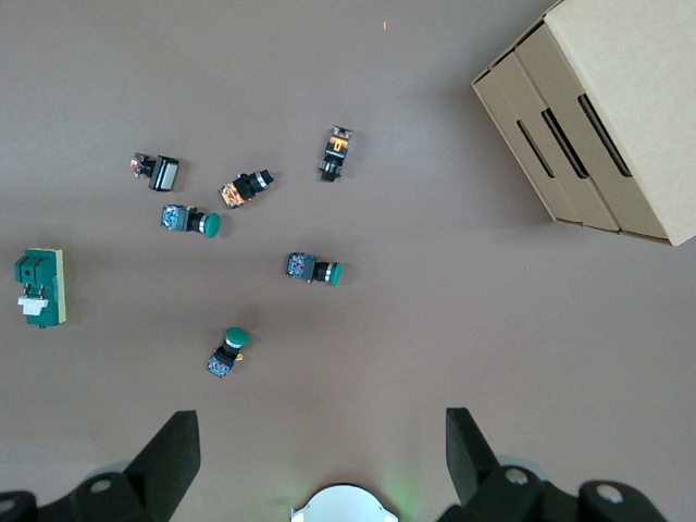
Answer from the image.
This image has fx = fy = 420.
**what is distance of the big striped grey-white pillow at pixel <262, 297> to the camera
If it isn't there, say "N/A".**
N/A

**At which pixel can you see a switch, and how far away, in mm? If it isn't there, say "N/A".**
<38, 287>, 634 mm

